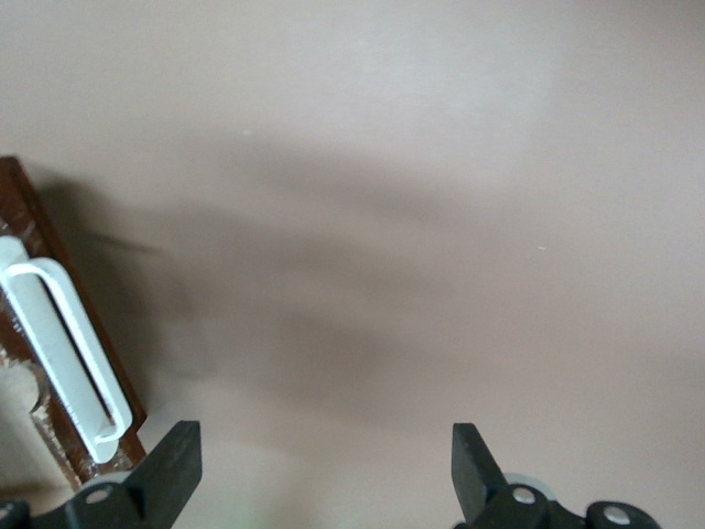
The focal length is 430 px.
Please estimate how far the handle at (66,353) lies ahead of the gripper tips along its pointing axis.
199 mm.
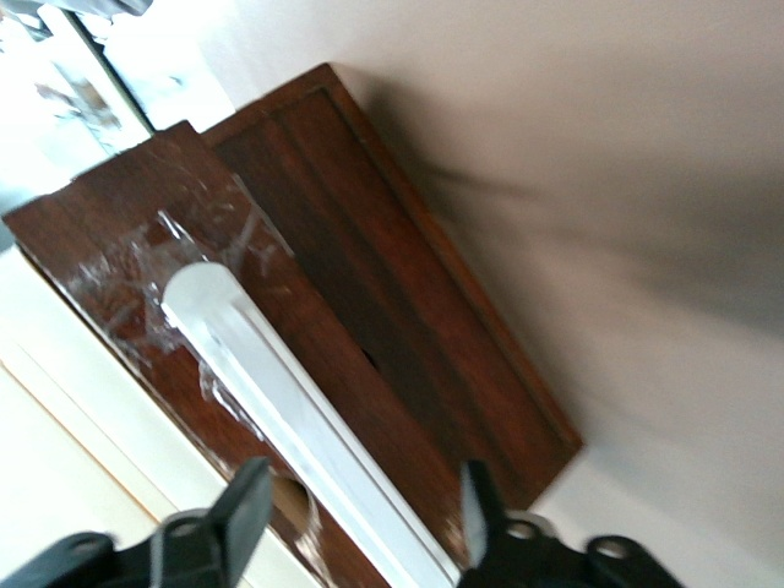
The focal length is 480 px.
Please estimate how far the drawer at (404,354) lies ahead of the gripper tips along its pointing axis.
182 mm.
